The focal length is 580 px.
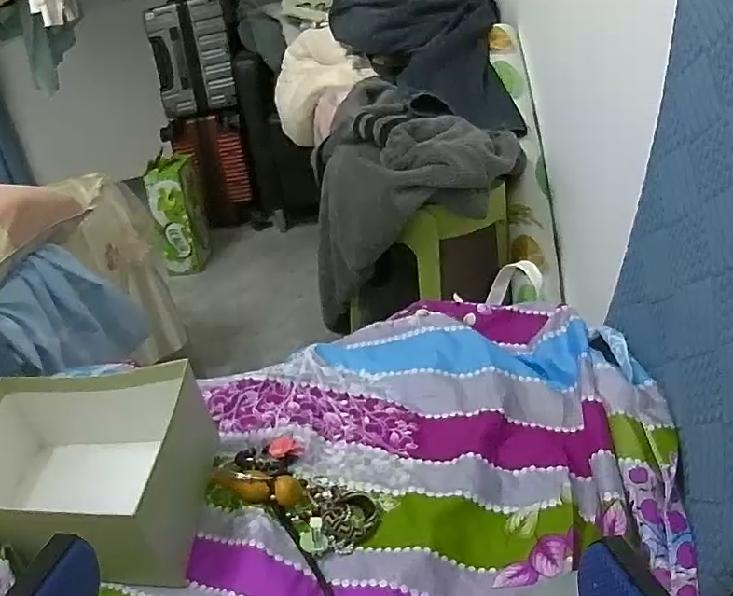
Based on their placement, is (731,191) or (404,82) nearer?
(731,191)

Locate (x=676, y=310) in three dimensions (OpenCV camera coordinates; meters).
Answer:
(0.284, 0.003, 0.472)

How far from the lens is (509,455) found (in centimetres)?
53.1

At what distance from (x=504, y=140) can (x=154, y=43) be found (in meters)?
1.268

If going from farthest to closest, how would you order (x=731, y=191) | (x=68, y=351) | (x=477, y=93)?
1. (x=477, y=93)
2. (x=68, y=351)
3. (x=731, y=191)

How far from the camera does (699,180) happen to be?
0.430 m

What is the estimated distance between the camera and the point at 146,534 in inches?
14.98

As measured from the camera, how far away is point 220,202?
1.980 m

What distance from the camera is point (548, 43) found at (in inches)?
37.38

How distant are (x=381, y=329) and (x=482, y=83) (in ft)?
2.279

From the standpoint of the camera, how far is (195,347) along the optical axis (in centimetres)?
145.3

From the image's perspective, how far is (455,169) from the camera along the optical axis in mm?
895

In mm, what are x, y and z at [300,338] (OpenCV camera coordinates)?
(-166, 101, 1448)

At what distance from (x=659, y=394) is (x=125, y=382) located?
0.517m

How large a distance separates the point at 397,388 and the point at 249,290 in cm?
113.4

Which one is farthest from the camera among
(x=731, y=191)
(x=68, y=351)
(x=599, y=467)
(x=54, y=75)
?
(x=54, y=75)

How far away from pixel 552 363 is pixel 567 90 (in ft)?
1.751

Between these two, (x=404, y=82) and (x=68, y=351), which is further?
(x=404, y=82)

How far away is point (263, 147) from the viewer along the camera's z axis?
70.76 inches

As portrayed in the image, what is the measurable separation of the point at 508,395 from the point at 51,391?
1.587 ft

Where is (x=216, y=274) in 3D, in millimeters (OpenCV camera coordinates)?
(-471, -79, 1775)

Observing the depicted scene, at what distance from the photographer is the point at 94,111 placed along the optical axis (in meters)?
2.336
